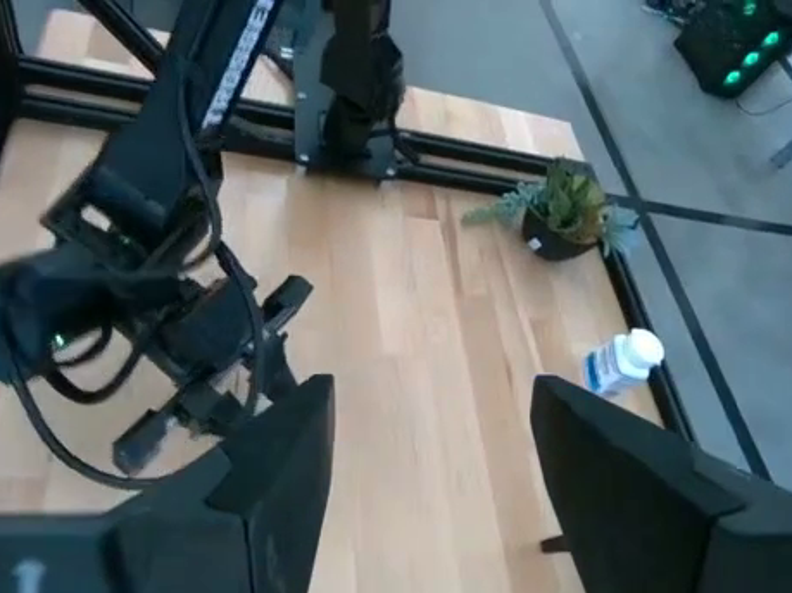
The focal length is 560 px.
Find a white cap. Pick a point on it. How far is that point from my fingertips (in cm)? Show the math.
Where the fingertips would meet: pixel (434, 403), depth ≈ 10.9 cm
White cap: pixel (644, 350), depth ≈ 57.7 cm
Forward = object depth − fingertip depth = 57.7 − 10.9 = 46.8 cm
Right of the fingertips ≈ 26.4 cm
Down from the fingertips ≈ 2.5 cm
Distance = √(forward² + right² + down²) = √(46.8² + 26.4² + 2.5²) = 53.8 cm
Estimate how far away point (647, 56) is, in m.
3.249
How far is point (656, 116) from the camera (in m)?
2.894
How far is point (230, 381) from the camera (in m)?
0.432
